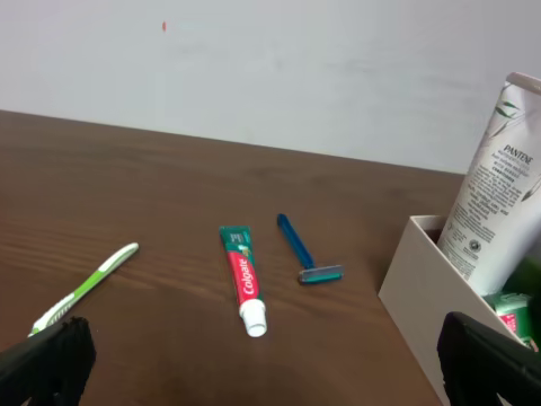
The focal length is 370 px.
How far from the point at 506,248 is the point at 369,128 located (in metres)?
0.383

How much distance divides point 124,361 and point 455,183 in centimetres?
54.2

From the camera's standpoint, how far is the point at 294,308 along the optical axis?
32.7cm

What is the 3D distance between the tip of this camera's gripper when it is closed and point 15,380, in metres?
0.052

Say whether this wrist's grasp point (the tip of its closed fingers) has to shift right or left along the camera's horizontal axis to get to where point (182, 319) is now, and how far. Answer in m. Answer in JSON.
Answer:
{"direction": "left", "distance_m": 0.069}

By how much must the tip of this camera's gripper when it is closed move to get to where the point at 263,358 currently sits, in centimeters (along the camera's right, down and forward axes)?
(-0.2, 8.5, 18.5)

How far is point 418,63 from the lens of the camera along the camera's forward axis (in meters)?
0.535

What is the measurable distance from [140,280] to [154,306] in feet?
0.117

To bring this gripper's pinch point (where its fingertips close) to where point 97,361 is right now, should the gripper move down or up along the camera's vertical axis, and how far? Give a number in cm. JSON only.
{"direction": "down", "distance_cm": 8.0}

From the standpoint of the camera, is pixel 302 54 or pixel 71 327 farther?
pixel 302 54

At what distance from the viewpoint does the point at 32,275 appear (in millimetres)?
318

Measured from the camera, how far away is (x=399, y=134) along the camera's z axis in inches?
23.42

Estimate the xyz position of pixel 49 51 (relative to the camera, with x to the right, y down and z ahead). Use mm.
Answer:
(-350, -240, 562)

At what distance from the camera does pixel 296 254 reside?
39.0 centimetres

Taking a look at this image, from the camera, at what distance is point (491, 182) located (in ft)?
0.796

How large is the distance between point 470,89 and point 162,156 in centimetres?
46.9

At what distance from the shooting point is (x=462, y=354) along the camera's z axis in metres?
0.086

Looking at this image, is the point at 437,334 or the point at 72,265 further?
the point at 72,265

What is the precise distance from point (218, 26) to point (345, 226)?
1.112 feet

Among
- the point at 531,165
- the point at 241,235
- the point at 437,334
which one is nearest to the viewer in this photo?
the point at 531,165

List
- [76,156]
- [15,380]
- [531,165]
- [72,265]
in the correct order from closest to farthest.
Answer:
1. [15,380]
2. [531,165]
3. [72,265]
4. [76,156]

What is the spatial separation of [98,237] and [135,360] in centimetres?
15.8

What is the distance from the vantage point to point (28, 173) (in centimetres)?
46.4

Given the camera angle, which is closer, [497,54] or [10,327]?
[10,327]

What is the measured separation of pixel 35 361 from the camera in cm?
7.0

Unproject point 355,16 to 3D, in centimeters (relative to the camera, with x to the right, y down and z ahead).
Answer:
(11.7, -25.8, 50.8)

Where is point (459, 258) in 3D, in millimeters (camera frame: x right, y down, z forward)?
(135, 40, 265)
